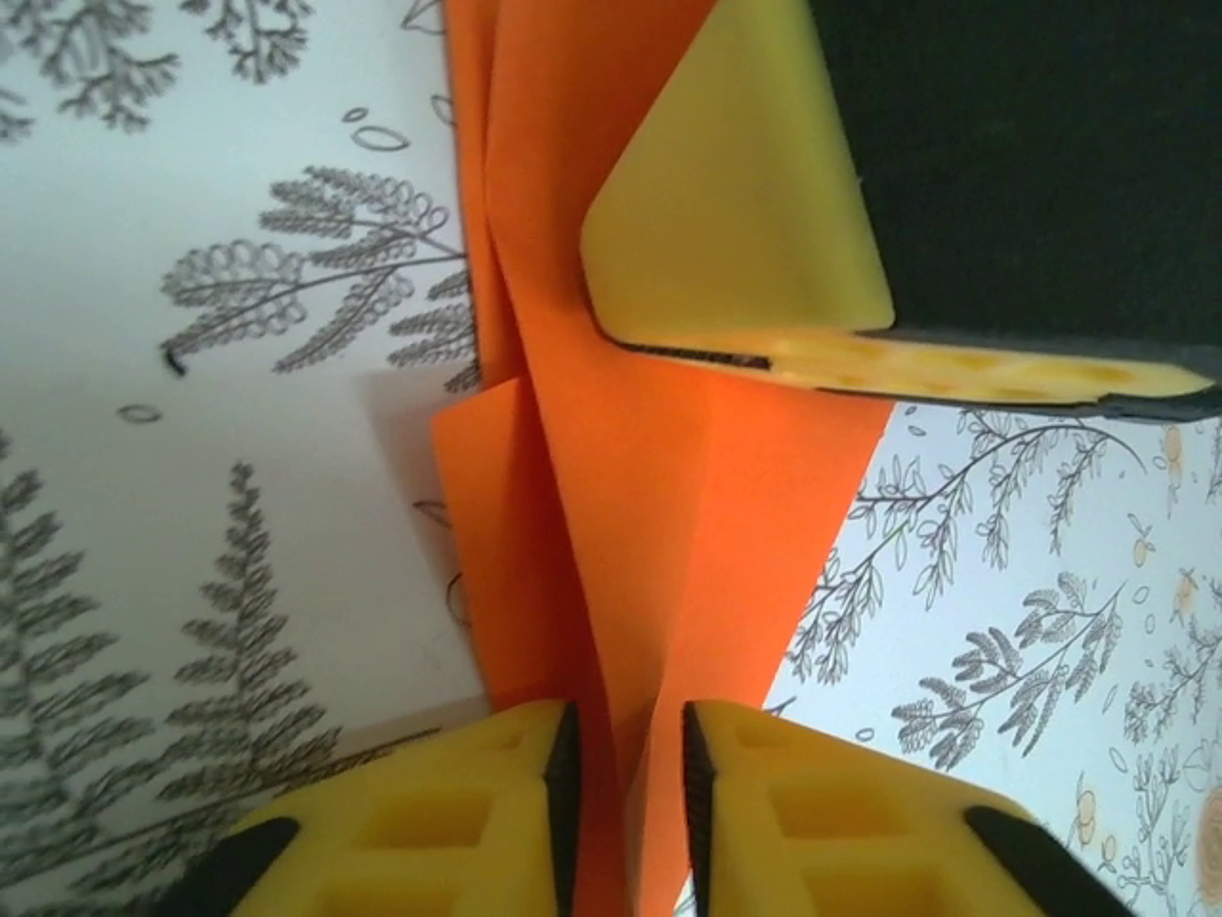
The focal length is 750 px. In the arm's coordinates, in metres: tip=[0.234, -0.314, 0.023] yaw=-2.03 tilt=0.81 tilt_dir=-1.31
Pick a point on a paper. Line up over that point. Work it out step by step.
Paper: at (650, 423)
Going straight down, the gripper lands at: (623, 728)
Error right in the picture ≈ 0.006 m
Error up in the picture ≈ 0.040 m
Picture right, in the arm's axes = (cos(yaw), sin(yaw)) = (cos(-2.03), sin(-2.03)) = (-0.443, -0.896)
Picture up, in the arm's axes = (-sin(yaw), cos(yaw)) = (0.896, -0.443)
Move = error right · picture right + error up · picture up = 0.006 · (-0.443, -0.896) + 0.040 · (0.896, -0.443) = (0.033, -0.023) m
Target = tip + move = (0.234, -0.314) + (0.033, -0.023) = (0.267, -0.337) m
Distance to move = √(0.033² + (-0.023)²) = 0.040 m
Already lined up (within 0.02 m)? 0.040 ≥ 0.02, so no
